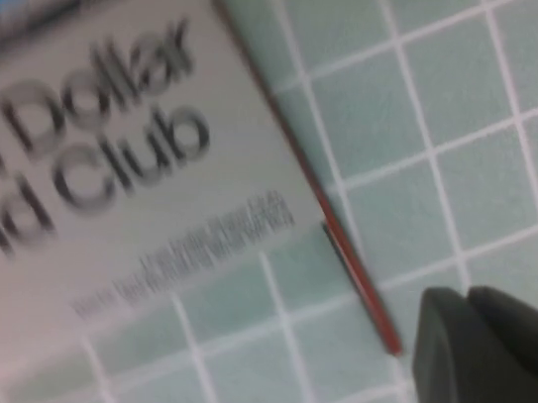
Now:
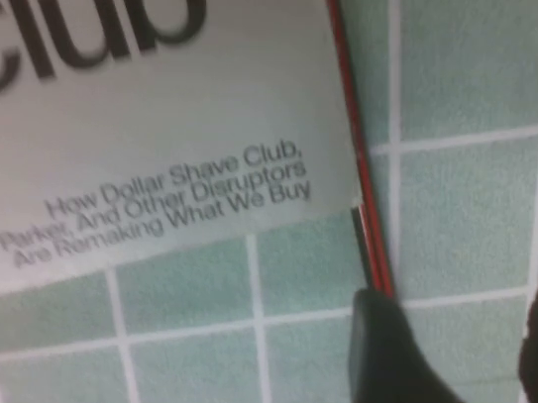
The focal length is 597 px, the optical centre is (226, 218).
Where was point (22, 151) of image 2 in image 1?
[122, 232]
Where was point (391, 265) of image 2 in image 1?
[361, 262]
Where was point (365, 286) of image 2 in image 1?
[348, 280]
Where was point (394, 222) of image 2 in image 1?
[354, 232]
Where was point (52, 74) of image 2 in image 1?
[132, 184]
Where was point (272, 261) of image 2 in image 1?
[283, 276]
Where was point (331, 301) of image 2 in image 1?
[329, 295]
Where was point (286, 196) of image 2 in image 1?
[280, 223]
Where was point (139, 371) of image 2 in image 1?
[212, 376]
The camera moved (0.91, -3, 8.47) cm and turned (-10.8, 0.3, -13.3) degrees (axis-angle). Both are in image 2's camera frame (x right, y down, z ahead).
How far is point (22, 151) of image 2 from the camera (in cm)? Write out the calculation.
Match in image 1: (122, 232)
Lens distortion: small
With the camera's turn undone = (122, 232) rotated by (10.8, -0.3, 13.3) degrees = (130, 94)
Parallax in x = 130 - 22 = 108 px
Pixels from centre = 130 - 226 = -96 px
Depth = (focal length × move right - pixels from centre × move ahead) / parallax = (597 × 0.91 - (-96) × 8.47) / 108 = (543.27 - (-813.12)) / 108 = 1356.39 / 108 = 12.6 cm
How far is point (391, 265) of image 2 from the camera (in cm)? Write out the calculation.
Match in image 1: (361, 262)
Lens distortion: small
With the camera's turn undone = (361, 262) rotated by (10.8, -0.3, 13.3) degrees = (357, 180)
Parallax in y = 180 - 265 = -85 px
Pixels from centre = 180 - 218 = -38 px
Depth = (focal length × move down - pixels from centre × move ahead) / parallax = (597 × (-3) - (-38) × 8.47) / (-85) = (-1791 - (-321.86)) / (-85) = -1469.14 / (-85) = 17.3 cm
